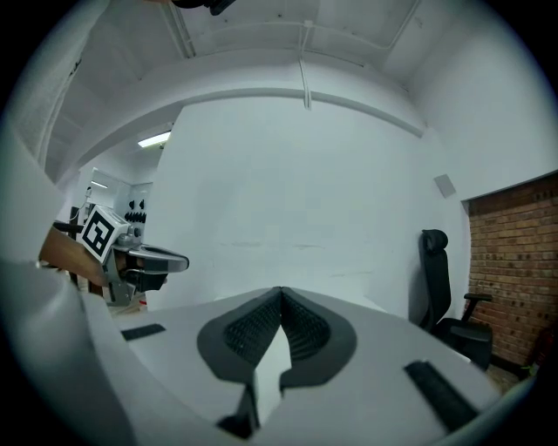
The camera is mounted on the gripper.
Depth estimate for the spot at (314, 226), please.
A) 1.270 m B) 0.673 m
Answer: B)
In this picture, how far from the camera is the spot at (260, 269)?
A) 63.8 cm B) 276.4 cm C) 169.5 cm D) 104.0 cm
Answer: A)
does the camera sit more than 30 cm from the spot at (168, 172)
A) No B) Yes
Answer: B)
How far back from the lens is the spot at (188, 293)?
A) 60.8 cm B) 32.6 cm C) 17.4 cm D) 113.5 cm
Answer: A)
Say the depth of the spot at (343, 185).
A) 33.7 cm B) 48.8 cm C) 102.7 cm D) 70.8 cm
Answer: D)
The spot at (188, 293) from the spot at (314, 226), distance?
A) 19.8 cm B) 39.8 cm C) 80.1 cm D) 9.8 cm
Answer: C)
